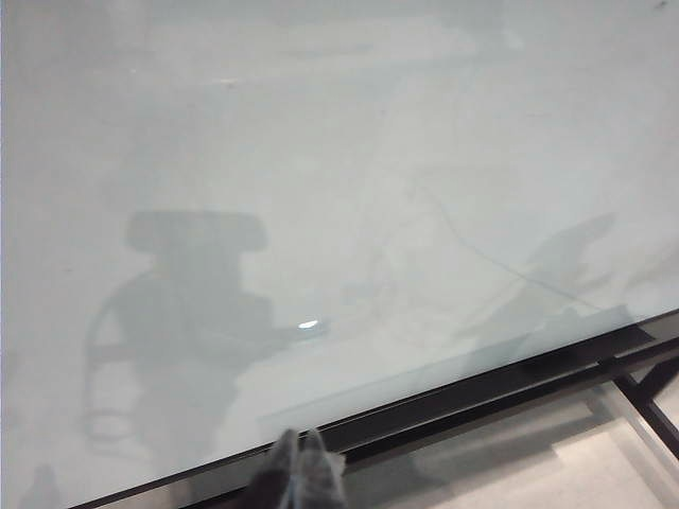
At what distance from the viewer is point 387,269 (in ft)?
1.386

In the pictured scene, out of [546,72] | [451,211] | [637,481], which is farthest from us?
[637,481]

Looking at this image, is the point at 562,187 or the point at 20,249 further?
the point at 562,187

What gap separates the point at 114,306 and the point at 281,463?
0.295m

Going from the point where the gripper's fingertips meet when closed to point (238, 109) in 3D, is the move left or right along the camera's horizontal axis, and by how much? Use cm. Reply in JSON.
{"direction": "left", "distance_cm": 5.3}

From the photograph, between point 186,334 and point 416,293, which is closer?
point 186,334

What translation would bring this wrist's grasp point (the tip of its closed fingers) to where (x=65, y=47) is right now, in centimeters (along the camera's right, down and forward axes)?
(-12.2, -13.5, 12.9)

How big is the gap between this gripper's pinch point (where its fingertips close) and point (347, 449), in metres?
0.528

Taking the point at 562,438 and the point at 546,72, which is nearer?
the point at 546,72

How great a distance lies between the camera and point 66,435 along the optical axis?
40.9cm

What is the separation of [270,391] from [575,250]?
0.357 m

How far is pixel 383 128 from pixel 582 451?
111.9 cm

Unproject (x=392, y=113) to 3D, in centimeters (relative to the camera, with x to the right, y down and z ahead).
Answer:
(2.8, -9.2, 31.3)

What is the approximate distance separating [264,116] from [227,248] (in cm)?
10.2

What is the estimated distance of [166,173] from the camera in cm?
28.4

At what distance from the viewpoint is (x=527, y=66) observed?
327 millimetres

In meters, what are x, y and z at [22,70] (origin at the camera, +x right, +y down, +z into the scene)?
(-0.151, -0.086, 0.224)

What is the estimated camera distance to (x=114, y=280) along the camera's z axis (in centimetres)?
32.2

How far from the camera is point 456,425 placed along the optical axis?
743 mm

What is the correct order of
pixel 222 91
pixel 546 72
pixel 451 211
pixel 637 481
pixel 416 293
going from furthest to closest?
pixel 637 481 > pixel 416 293 > pixel 451 211 > pixel 546 72 > pixel 222 91

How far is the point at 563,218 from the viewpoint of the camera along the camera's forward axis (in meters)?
0.474

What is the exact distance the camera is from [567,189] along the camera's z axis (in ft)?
1.448

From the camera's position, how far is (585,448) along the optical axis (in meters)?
1.147

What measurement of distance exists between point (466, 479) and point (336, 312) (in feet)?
2.676

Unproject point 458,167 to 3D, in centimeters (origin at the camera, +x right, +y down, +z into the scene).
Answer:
(8.4, -6.8, 36.9)

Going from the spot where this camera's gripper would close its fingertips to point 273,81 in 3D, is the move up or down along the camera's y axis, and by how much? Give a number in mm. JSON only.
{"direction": "up", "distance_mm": 136}

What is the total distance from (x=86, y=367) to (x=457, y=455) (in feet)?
3.079
